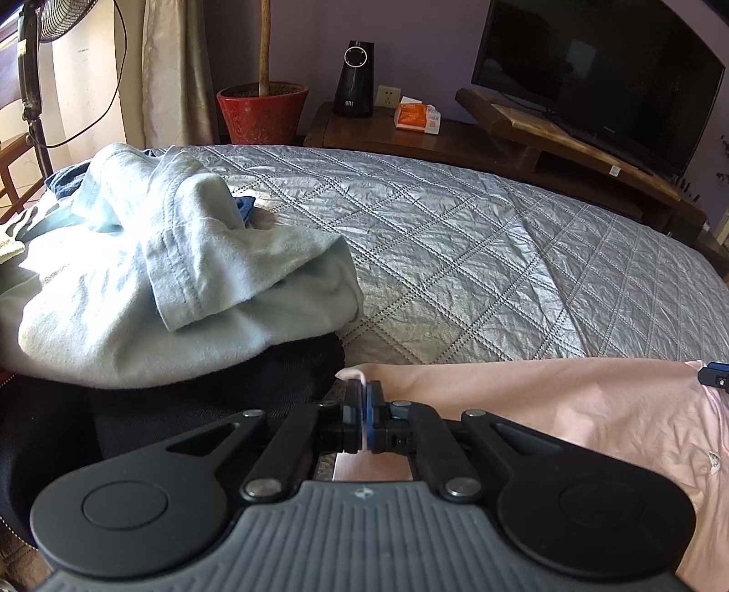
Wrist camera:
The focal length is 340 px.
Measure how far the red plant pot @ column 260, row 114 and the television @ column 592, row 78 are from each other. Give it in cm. approx. 103.5 cm
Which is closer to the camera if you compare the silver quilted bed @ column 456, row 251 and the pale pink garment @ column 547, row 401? the pale pink garment
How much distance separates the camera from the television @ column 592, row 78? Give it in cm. approx. 70.5 cm
